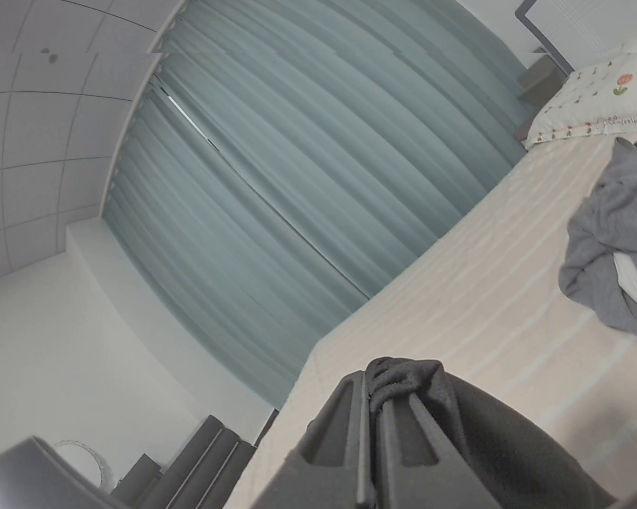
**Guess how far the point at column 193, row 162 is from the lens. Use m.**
Around 1.713 meters

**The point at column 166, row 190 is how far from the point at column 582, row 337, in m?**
Around 2.427 meters

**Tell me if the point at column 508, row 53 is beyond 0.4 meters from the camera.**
Yes

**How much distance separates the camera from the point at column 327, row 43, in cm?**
Around 116.9 centimeters

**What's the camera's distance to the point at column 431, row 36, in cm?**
Around 97.4 centimeters

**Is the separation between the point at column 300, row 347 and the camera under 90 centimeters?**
No

